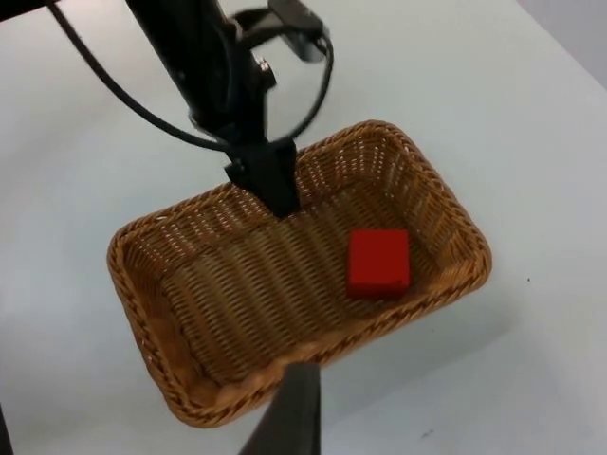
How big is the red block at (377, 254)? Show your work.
Actual size ≈ 6.2 cm
Opposite edges: (377, 229), (377, 299)
Size in pixels = 299 - 229 = 70 px
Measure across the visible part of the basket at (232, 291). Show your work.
Actual size ≈ 30.1 cm
Opposite edges: (138, 344), (441, 182)
Size in pixels = √((441 - 138)² + (344 - 182)²) = 344 px
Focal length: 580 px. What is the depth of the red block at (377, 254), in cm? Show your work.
Depth = focal length × actual size / size in pixels = 580 × 6.2 / 70 = 51.4 cm
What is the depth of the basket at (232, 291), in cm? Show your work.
Depth = focal length × actual size / size in pixels = 580 × 30.1 / 344 = 50.8 cm
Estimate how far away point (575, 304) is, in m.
0.546
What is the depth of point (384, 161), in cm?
57.7
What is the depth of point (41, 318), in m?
0.537
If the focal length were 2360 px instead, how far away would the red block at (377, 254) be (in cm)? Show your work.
Depth = focal length × actual size / size in pixels = 2360 × 6.2 / 70 = 209.0 cm
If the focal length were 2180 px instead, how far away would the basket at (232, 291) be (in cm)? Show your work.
Depth = focal length × actual size / size in pixels = 2180 × 30.1 / 344 = 190.8 cm
